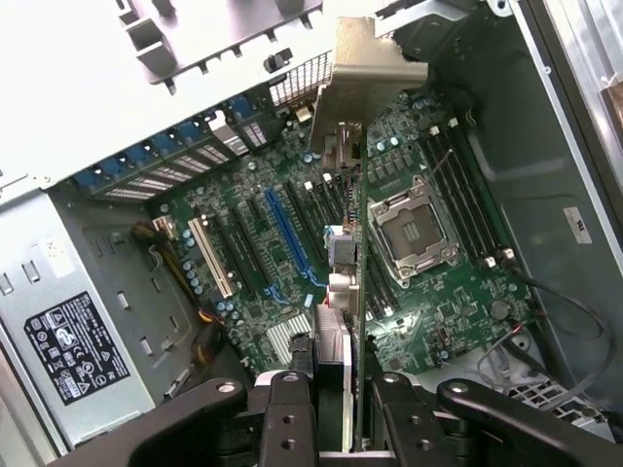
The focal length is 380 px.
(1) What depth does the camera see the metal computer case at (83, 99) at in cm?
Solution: around 40.6 centimeters
